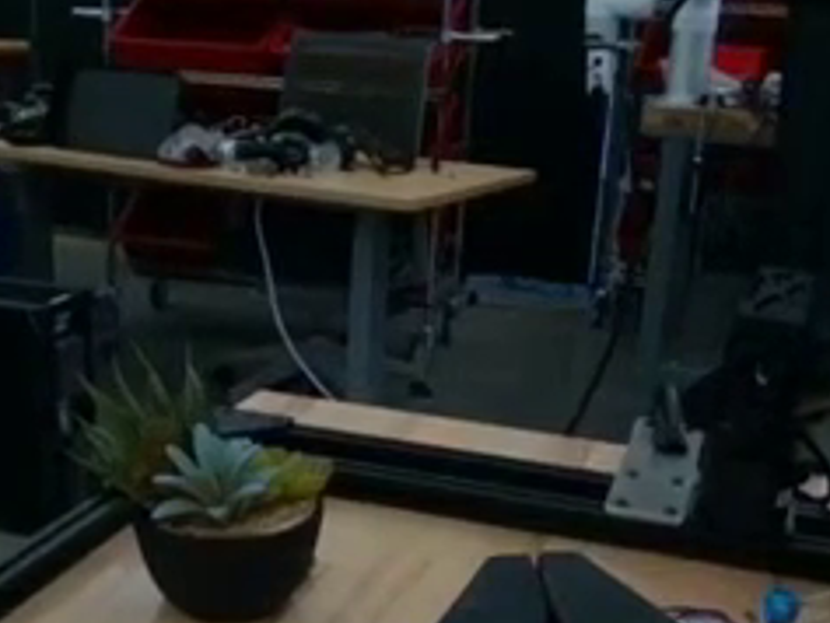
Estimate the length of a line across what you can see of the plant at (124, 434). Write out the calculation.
True size ≈ 6.2 cm
Edge pixels: (96, 479), (161, 379)
Size in the image = √((161 − 96)² + (479 − 379)²) = 119 px
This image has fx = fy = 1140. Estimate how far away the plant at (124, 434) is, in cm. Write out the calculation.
Depth = focal length × true size ÷ size in the image = 1140 × 6.2 ÷ 119 = 59.4 cm
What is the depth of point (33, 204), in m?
3.307
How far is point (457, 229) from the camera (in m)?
3.595
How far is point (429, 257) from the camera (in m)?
3.368
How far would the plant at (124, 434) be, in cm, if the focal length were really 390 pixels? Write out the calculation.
Depth = focal length × true size ÷ size in the image = 390 × 6.2 ÷ 119 = 20.3 cm
